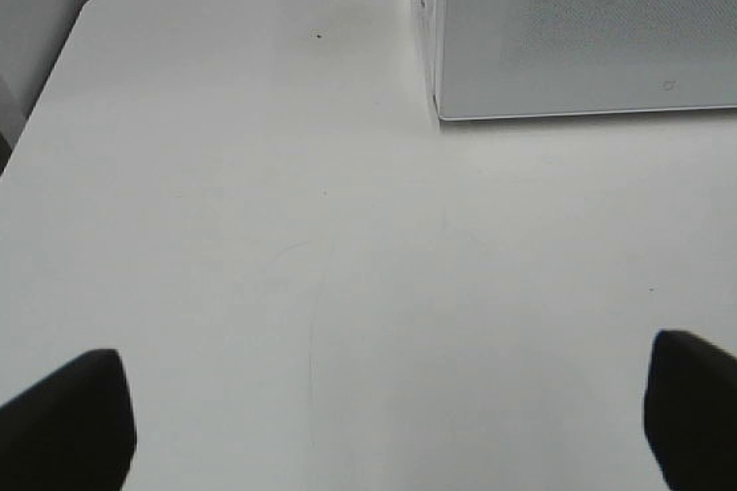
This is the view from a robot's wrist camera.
Q: In which lateral direction, left or right, does the microwave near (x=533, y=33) sit relative to the gripper?
A: right
Q: Ignoring left-right and up-down, how far ahead of the fingers along the tool axis is the microwave? Give it in millimeters.
A: 386 mm
Q: Along the hand's up/down axis, how far is the microwave from the gripper's pointing line? Give it in millimeters.
A: 46 mm up
